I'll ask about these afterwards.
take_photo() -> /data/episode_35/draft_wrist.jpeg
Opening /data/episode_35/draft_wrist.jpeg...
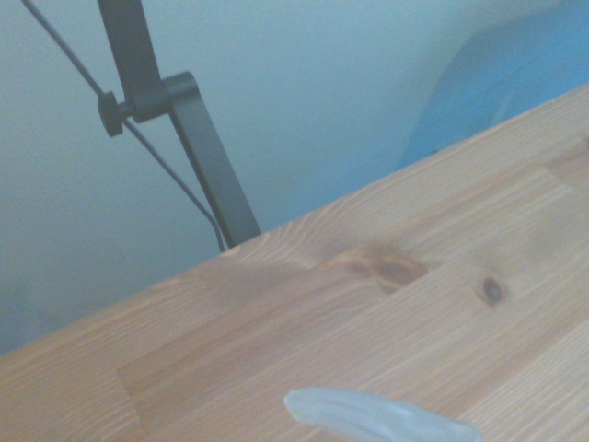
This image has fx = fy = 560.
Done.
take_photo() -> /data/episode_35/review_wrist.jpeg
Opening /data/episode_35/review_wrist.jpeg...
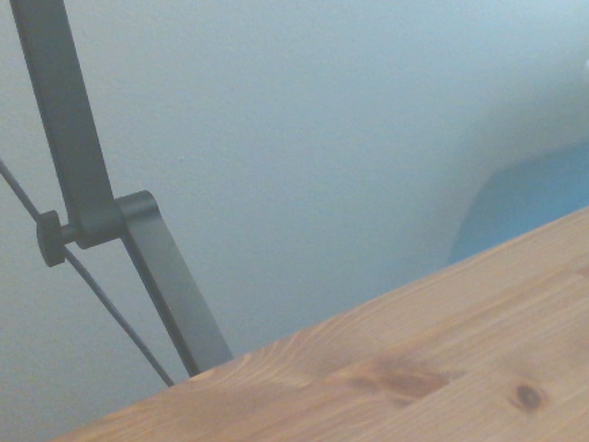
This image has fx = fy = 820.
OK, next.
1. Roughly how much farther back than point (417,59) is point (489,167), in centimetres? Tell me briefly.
By about 14.3 cm.
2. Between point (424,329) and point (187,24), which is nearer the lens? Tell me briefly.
Point (424,329), it seems.
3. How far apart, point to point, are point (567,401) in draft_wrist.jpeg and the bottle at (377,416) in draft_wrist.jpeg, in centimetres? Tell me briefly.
Straight line: 11.0 cm.
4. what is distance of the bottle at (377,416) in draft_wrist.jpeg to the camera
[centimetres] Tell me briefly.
30.2 cm, roughly.
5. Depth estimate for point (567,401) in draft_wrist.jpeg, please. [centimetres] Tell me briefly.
31.7 cm, roughly.
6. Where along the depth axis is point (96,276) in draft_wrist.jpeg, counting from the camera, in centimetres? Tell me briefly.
Somewhere near 75.8 cm.
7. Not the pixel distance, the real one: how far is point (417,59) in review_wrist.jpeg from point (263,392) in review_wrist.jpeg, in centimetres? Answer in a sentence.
The distance is about 52.1 cm.
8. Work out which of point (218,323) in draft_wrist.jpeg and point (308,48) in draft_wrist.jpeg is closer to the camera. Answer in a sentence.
That's point (218,323) in draft_wrist.jpeg.
